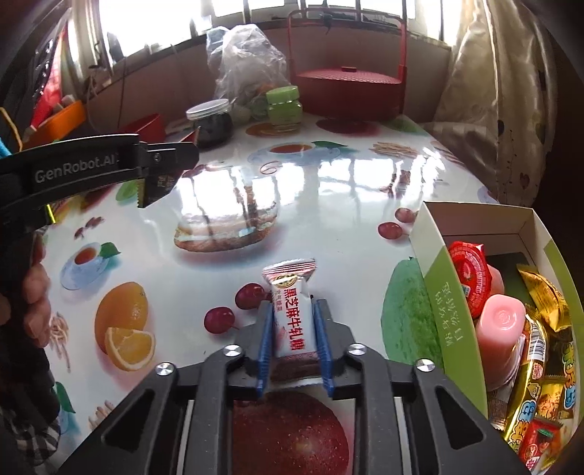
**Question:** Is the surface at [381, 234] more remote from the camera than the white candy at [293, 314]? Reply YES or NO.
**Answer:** YES

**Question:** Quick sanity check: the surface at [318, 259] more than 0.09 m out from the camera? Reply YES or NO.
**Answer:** YES

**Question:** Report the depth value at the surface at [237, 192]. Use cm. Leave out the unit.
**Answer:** 21

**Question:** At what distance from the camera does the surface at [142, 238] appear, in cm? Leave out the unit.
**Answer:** 19

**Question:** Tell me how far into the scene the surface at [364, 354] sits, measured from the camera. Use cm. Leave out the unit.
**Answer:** 7

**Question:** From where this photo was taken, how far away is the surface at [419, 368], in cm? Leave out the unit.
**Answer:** 6

